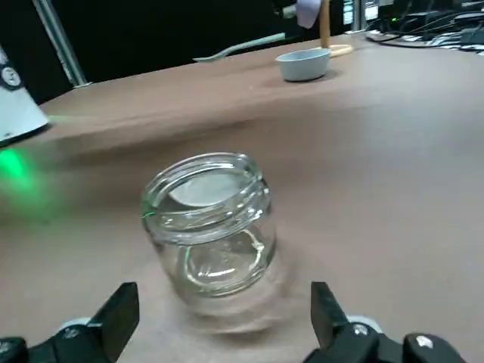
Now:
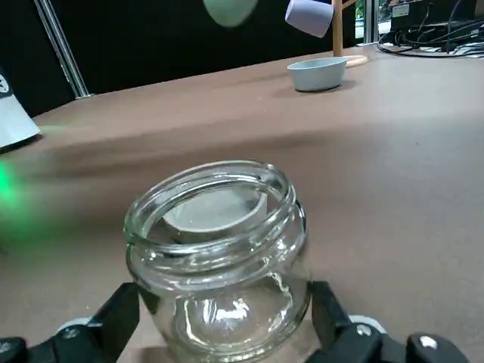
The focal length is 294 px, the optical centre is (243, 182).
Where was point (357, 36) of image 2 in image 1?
[345, 22]
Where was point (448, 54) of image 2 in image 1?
[425, 44]
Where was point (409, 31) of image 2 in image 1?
[393, 20]
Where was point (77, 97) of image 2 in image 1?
[75, 86]
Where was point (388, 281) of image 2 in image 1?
[339, 229]
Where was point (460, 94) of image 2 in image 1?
[424, 85]
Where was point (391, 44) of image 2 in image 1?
[377, 32]
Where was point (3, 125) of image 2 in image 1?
[16, 116]
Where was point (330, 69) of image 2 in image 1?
[315, 61]
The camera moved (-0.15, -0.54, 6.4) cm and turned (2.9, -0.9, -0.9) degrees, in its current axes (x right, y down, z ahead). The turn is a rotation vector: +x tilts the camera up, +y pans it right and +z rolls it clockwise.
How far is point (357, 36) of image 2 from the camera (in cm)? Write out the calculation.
In image 1: (345, 22)
Lens distortion: small
With the camera's turn undone = (345, 22) rotated by (-2.9, 0.9, 0.9) degrees = (350, 42)
Parallax in x = 350 - 357 = -7 px, too small to triangulate
Estimated depth ≈ 112.8 cm
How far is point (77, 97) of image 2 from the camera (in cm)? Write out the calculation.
In image 1: (75, 86)
Lens distortion: small
With the camera's turn undone = (75, 86) rotated by (-2.9, 0.9, 0.9) degrees = (85, 100)
Parallax in x = 85 - 77 = 8 px, too small to triangulate
Estimated depth ≈ 120.2 cm
